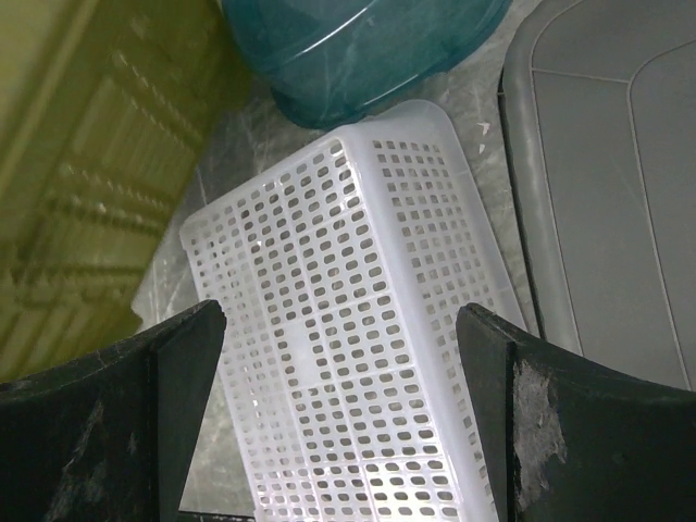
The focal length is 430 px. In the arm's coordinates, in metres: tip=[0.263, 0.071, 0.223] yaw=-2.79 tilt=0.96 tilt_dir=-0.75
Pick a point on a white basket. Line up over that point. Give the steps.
White basket: at (342, 261)
Spot straight below the gripper: (502, 265)
Error right in the picture: about -0.079 m
Error up in the picture: about 0.006 m
Picture right, in the arm's axes = (cos(yaw), sin(yaw)) = (cos(-2.79), sin(-2.79)) = (-0.939, -0.344)
Picture up, in the arm's axes = (-sin(yaw), cos(yaw)) = (0.344, -0.939)
Move = error right * picture right + error up * picture up = -0.079 * (-0.939, -0.344) + 0.006 * (0.344, -0.939) = (0.076, 0.022) m
New position = tip + move = (0.263, 0.071) + (0.076, 0.022) = (0.339, 0.093) m
Distance to move = sqrt(0.076^2 + 0.022^2) = 0.079 m
Lined up to begin with (within 0.02 m)? 0.079 >= 0.02, so no
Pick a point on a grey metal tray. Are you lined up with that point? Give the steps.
Grey metal tray: at (598, 106)
Spot straight below the gripper: (502, 265)
Error right in the picture: about 0.066 m
Error up in the picture: about 0.097 m
Picture right, in the arm's axes = (cos(yaw), sin(yaw)) = (cos(-2.79), sin(-2.79)) = (-0.939, -0.344)
Picture up, in the arm's axes = (-sin(yaw), cos(yaw)) = (0.344, -0.939)
Move = error right * picture right + error up * picture up = 0.066 * (-0.939, -0.344) + 0.097 * (0.344, -0.939) = (-0.029, -0.114) m
New position = tip + move = (0.263, 0.071) + (-0.029, -0.114) = (0.234, -0.043) m
Distance to move = sqrt((-0.029)^2 + (-0.114)^2) = 0.118 m
Lined up (within 0.02 m)? 0.118 >= 0.02, so no
